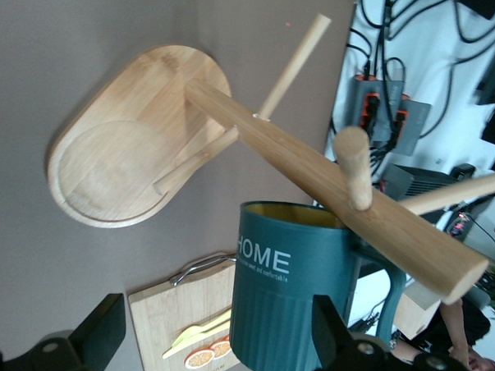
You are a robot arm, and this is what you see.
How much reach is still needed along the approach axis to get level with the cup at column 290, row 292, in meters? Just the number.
0.014

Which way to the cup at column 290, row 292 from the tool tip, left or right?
right

